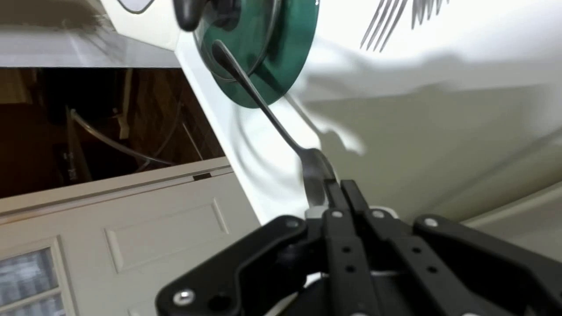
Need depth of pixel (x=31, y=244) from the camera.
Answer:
1192 millimetres from the camera.
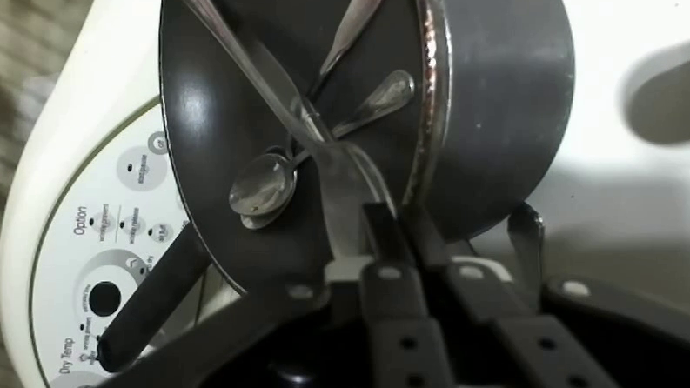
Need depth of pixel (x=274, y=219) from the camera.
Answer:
323 millimetres from the camera.
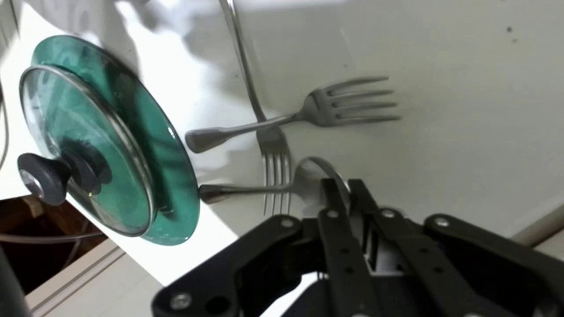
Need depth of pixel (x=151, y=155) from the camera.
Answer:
284 millimetres from the camera.
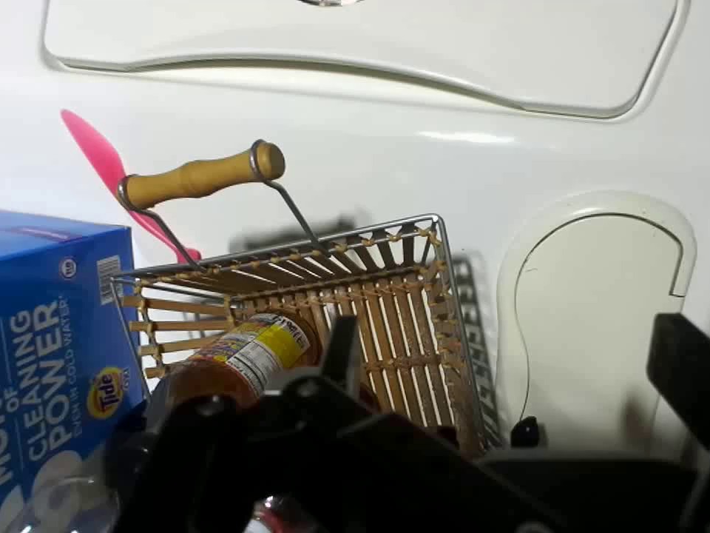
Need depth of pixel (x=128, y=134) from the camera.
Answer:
495 millimetres from the camera.
